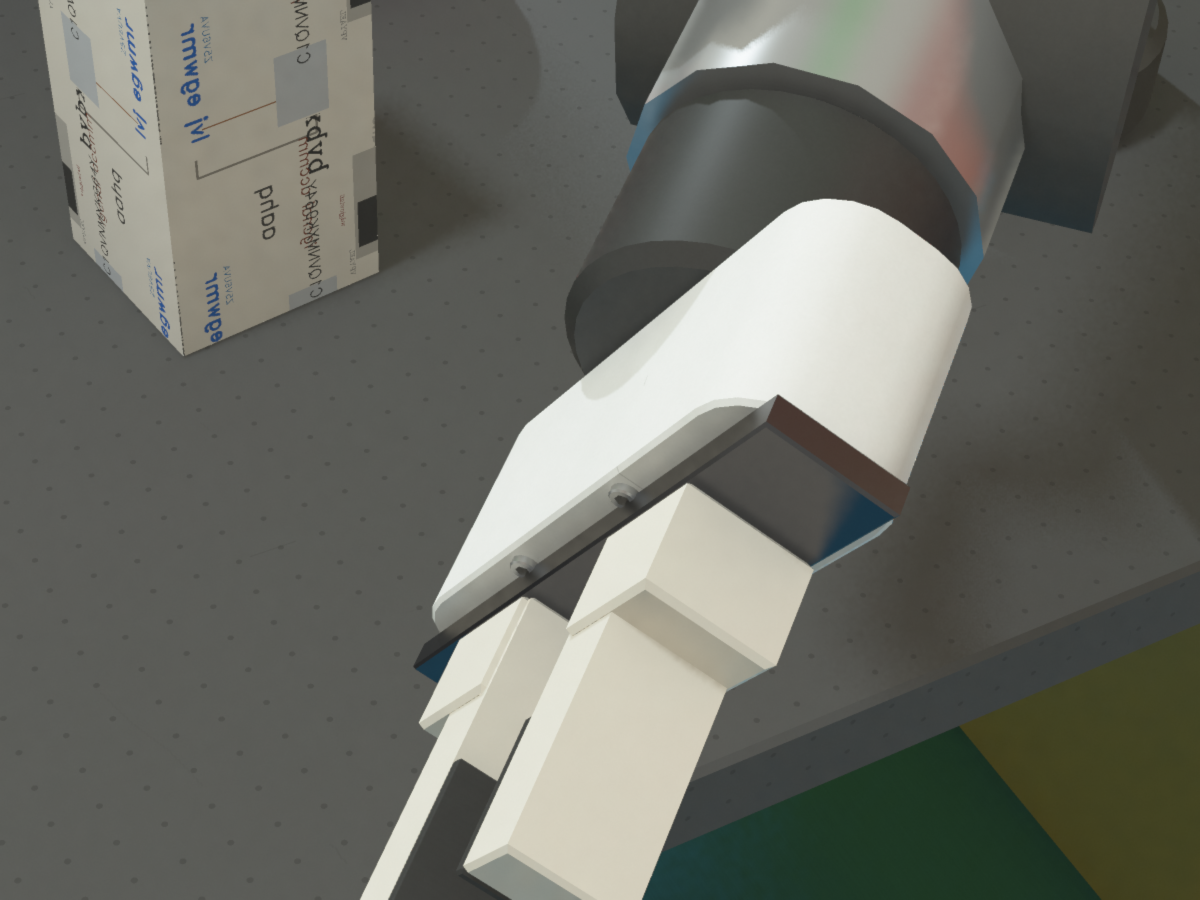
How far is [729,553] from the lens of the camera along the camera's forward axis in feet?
1.054

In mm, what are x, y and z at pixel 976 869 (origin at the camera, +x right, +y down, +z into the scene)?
(256, 285, 1529)

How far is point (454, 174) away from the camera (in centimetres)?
74.8

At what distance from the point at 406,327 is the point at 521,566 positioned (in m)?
0.331

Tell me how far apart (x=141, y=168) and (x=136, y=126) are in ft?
0.048

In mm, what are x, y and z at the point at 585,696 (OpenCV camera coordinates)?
(-2, 34, 314)

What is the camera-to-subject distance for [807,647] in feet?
1.986

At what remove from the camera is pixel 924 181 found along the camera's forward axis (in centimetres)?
38.1

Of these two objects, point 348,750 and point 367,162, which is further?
point 367,162

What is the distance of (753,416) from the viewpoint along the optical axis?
1.026 feet

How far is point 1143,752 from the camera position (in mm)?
1416

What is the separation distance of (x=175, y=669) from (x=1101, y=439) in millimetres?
279

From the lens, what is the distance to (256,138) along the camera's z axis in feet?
2.110

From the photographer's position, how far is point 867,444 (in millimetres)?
316

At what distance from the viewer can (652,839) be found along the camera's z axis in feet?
1.020

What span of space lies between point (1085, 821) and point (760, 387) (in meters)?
1.253

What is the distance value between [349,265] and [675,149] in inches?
12.98

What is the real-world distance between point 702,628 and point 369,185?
39.2 cm

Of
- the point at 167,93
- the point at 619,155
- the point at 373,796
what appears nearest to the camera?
the point at 373,796

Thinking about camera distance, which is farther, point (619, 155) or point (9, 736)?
point (619, 155)

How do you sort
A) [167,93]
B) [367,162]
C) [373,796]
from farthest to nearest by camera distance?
[367,162] → [167,93] → [373,796]

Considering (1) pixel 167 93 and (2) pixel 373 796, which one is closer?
(2) pixel 373 796

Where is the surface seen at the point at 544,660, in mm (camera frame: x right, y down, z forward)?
(-9, 34, 361)
